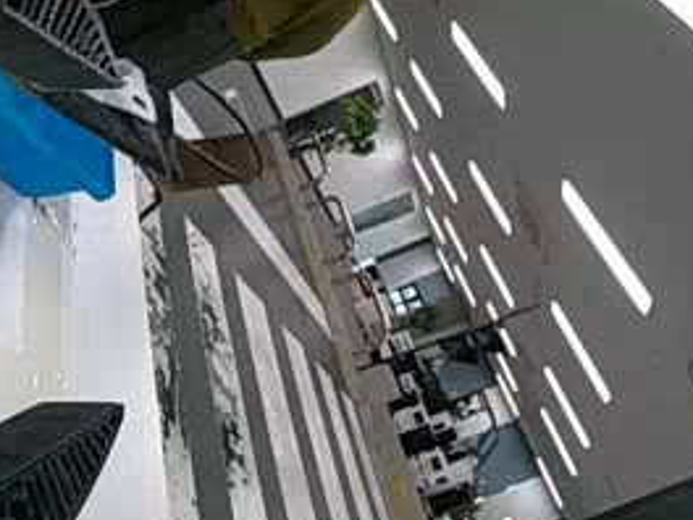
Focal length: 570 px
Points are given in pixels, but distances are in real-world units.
The spot at (297, 9) is how far from the spot at (329, 6)? Roughly is fine. 0.1 metres
The spot at (276, 508) is how far from the spot at (431, 474)? Roughly is fine. 6.8 metres
The spot at (610, 487) is how far from the spot at (61, 216)? Roughly is fine. 8.5 metres
Which is the closer of the two, the spot at (329, 6) or the spot at (431, 474)? the spot at (329, 6)
Estimate the camera's range to the spot at (297, 9). Roughly is fine. 1.8 metres
Checking: how far is the spot at (610, 487) from my camera right now? Roughly is fine. 7.6 metres
Depth reading at the spot at (61, 216)? Roughly is fine. 0.6 metres
How do the spot at (276, 508) and the spot at (59, 177) compare, which is closer to the camera? the spot at (59, 177)
